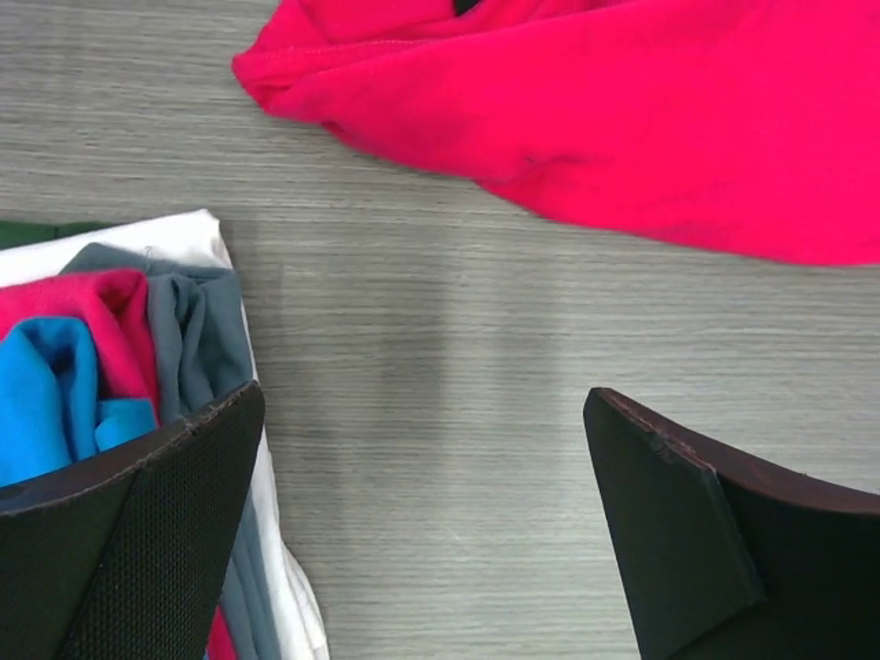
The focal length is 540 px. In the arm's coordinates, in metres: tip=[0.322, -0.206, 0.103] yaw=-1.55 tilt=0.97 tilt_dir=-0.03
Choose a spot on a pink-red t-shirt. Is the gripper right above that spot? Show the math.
Pink-red t-shirt: at (96, 311)
Going straight down, the gripper lands at: (416, 392)
Offset right in the image ≈ -0.100 m
Offset up in the image ≈ 0.026 m
Image right, in the arm's axes = (cos(yaw), sin(yaw)) = (cos(-1.55), sin(-1.55)) = (0.021, -1.000)
Image up, in the arm's axes = (-sin(yaw), cos(yaw)) = (1.000, 0.021)
Move = offset right × image right + offset up × image up = -0.100 × (0.021, -1.000) + 0.026 × (1.000, 0.021) = (0.024, 0.101) m
New position = tip + move = (0.322, -0.206) + (0.024, 0.101) = (0.346, -0.105) m
Length of the move = √(0.024² + 0.101²) = 0.104 m
Lined up (within 0.02 m)? 0.104 ≥ 0.02, so no
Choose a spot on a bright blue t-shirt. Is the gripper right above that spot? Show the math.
Bright blue t-shirt: at (43, 399)
Going straight down, the gripper lands at: (416, 392)
Offset right in the image ≈ -0.106 m
Offset up in the image ≈ 0.000 m
Image right, in the arm's axes = (cos(yaw), sin(yaw)) = (cos(-1.55), sin(-1.55)) = (0.021, -1.000)
Image up, in the arm's axes = (-sin(yaw), cos(yaw)) = (1.000, 0.021)
Move = offset right × image right + offset up × image up = -0.106 × (0.021, -1.000) + 0.000 × (1.000, 0.021) = (-0.002, 0.106) m
New position = tip + move = (0.322, -0.206) + (-0.002, 0.106) = (0.320, -0.100) m
Length of the move = √((-0.002)² + 0.106²) = 0.106 m
Lined up (within 0.02 m)? 0.106 ≥ 0.02, so no
